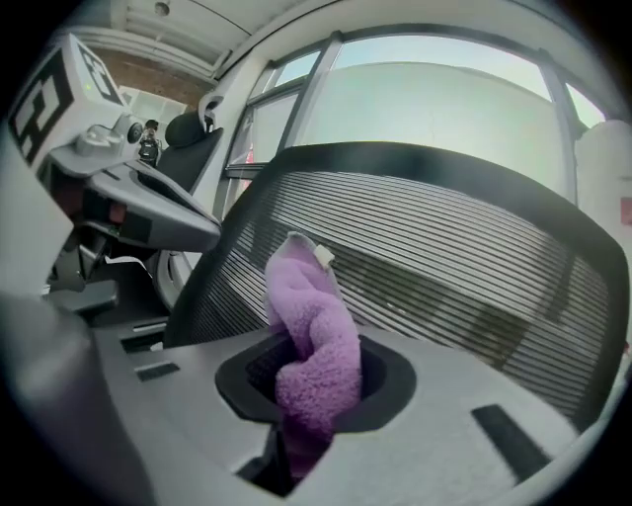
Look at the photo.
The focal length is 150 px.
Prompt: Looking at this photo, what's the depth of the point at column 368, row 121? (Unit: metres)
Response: 0.650 metres

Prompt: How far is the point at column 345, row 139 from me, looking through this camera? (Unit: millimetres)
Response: 737 millimetres

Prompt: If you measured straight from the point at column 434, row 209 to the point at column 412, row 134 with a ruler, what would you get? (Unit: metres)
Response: 0.757 metres

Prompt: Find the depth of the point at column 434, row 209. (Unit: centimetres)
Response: 11.9 centimetres

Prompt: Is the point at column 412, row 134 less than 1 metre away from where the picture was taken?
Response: yes

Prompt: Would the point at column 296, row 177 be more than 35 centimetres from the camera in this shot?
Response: no

